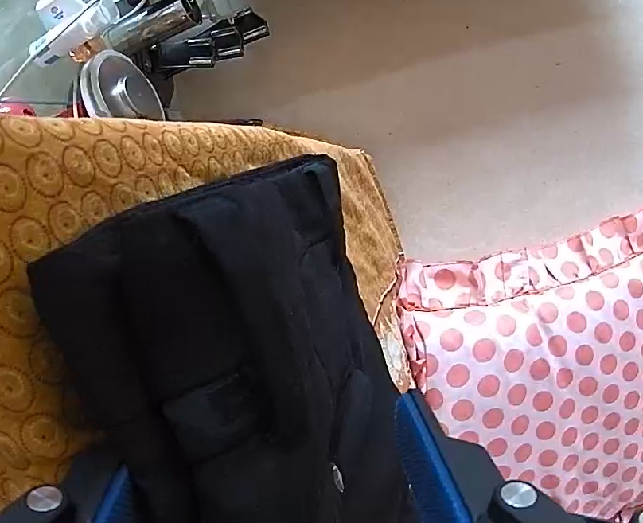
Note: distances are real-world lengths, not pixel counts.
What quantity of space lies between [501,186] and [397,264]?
8.22 inches

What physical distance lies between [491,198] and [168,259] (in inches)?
25.02

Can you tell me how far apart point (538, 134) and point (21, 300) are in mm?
680

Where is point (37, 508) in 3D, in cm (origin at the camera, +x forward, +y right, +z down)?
(6.7, -4.9, 4.3)

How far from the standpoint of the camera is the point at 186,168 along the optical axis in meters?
0.161

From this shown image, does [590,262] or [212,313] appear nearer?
[212,313]

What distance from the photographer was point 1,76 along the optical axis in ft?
1.321

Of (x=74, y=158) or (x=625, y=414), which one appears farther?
(x=625, y=414)

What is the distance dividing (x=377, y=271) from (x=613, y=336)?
14.19 inches

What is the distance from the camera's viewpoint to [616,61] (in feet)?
1.882

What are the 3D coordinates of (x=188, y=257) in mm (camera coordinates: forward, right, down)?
(98, -27, -1)

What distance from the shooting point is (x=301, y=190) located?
0.212m

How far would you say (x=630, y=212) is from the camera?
0.609 m

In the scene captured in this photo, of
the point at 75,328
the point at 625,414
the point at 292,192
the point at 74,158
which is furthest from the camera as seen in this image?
the point at 625,414

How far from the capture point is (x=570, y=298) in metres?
0.582

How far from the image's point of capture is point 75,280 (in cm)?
8.6

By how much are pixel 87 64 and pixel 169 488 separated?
20.58 inches

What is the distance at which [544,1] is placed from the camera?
580 mm

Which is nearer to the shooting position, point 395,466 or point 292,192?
point 292,192

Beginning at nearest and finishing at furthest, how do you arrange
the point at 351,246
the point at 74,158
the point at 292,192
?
the point at 74,158
the point at 292,192
the point at 351,246

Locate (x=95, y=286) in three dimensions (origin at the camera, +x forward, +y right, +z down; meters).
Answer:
(0.088, -0.044, 0.005)

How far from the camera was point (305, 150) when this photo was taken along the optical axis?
0.308 meters

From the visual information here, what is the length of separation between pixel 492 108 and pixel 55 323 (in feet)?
2.182
